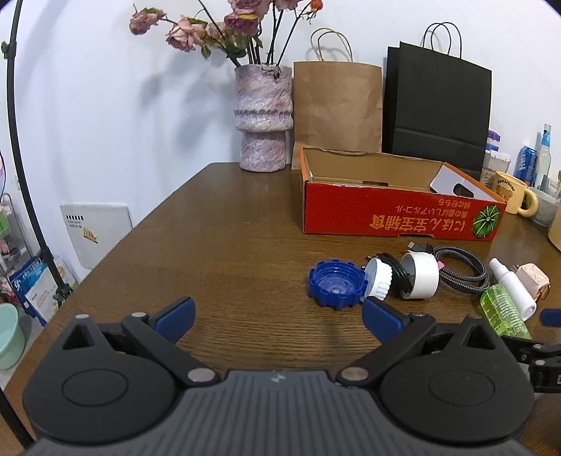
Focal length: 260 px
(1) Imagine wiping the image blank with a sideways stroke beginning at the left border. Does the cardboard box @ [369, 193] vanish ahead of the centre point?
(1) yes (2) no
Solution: 2
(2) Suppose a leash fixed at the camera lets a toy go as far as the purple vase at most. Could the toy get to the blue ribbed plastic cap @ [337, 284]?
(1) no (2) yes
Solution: 2
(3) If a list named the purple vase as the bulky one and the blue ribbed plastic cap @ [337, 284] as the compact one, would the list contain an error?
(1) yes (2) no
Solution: 2
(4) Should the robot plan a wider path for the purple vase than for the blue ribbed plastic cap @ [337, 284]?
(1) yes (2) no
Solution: 1
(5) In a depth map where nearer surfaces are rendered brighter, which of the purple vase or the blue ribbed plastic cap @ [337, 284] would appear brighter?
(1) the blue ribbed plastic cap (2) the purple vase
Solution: 1
